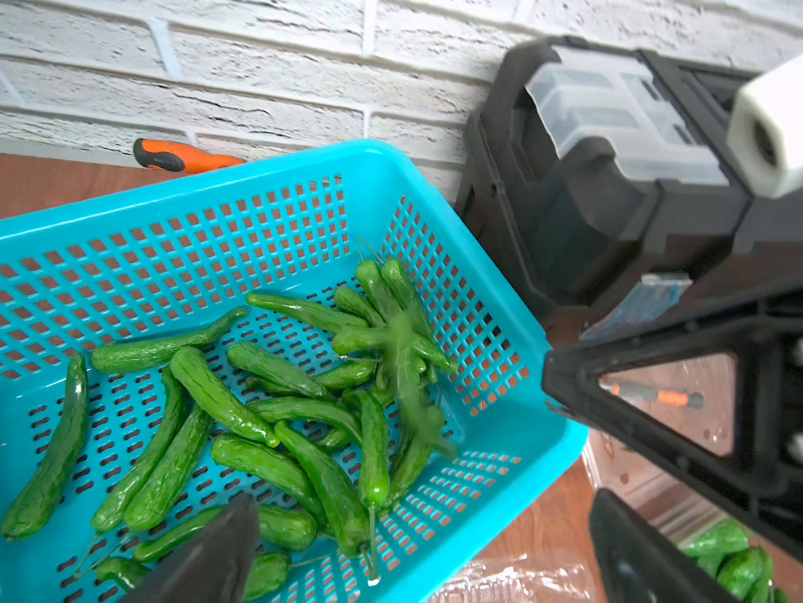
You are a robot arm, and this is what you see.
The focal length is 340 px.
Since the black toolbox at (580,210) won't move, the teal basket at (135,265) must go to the right in the image to meet it.
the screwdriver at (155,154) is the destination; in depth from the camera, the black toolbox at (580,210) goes farther
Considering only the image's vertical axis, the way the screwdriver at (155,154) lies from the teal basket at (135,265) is up.
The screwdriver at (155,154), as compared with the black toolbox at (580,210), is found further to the left in the image.
